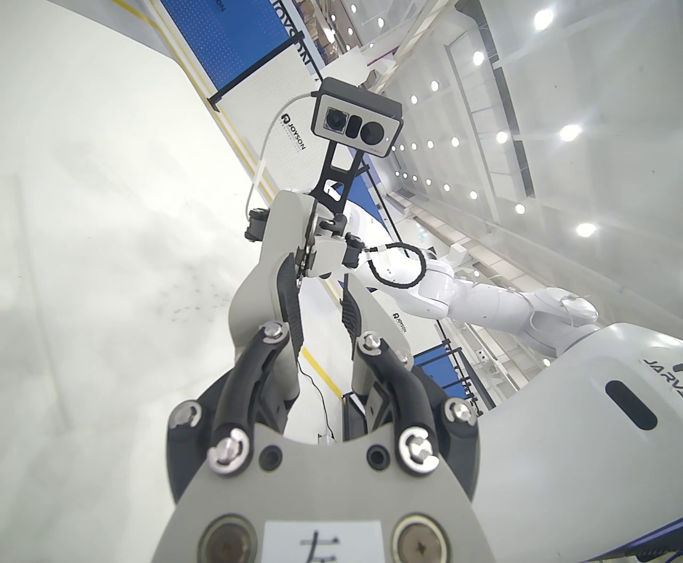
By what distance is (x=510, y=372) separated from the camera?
4785mm

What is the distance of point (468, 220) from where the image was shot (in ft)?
20.738

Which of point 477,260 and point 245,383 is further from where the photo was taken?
point 477,260

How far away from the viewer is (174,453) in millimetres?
62

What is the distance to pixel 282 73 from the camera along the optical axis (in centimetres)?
240.8

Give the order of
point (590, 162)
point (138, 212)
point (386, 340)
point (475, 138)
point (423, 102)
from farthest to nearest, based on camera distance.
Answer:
point (423, 102) > point (475, 138) > point (590, 162) > point (138, 212) > point (386, 340)

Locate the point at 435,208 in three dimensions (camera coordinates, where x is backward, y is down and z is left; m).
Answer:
(-6.936, -1.990, -2.830)

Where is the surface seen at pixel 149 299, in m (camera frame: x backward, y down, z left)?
(-0.237, 0.018, 0.175)

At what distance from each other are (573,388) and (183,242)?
56.6cm

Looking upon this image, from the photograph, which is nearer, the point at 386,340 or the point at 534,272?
the point at 386,340

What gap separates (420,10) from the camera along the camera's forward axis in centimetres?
400.2

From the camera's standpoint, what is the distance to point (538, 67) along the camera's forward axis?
3.178m

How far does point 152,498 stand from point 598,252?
5673 millimetres

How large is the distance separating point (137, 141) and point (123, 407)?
12.58 inches

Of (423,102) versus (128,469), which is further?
(423,102)

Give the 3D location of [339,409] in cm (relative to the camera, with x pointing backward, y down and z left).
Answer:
(-220.6, 111.8, -6.3)

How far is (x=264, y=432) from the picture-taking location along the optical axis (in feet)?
0.214

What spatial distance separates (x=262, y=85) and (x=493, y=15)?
3649mm

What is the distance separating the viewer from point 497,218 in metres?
5.541

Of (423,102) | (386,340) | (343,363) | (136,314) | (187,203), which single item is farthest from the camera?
(423,102)

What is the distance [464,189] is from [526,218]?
1686mm

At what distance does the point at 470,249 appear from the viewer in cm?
614.7

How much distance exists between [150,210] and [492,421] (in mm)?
561
